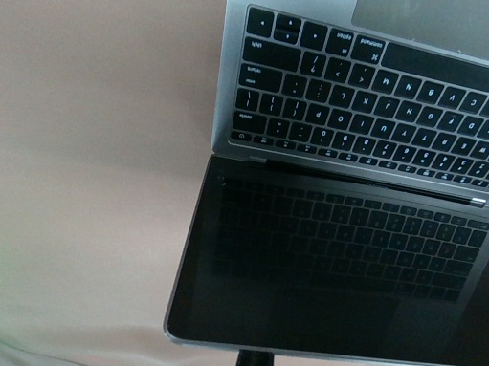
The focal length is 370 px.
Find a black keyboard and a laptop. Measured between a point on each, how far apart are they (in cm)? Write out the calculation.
Black keyboard: pixel (325, 91), depth ≈ 28.3 cm
Laptop: pixel (383, 131), depth ≈ 30.7 cm
Gap across the image ≈ 5.6 cm
Depth gap = 30.7 − 28.3 = 2.4 cm
Distance = √(gap across the image² + depth gap²) = √(5.6² + 2.4²) = 6.1 cm
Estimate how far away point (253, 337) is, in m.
0.162
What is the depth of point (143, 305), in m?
0.467
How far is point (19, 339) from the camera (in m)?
0.515
